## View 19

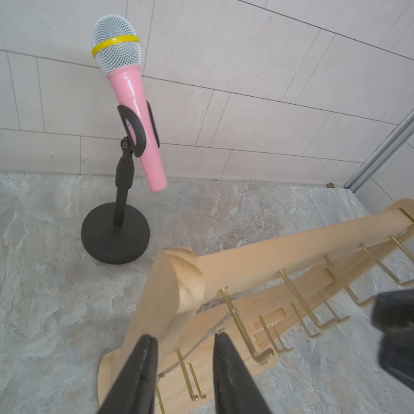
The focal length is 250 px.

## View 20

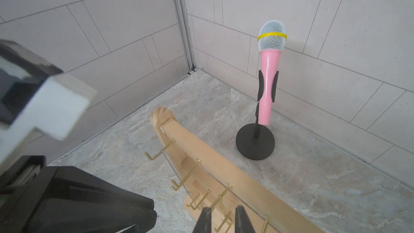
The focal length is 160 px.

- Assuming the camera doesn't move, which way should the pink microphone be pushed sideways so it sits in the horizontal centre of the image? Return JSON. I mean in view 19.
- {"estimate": "right"}
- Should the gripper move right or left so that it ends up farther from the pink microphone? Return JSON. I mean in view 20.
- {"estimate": "left"}
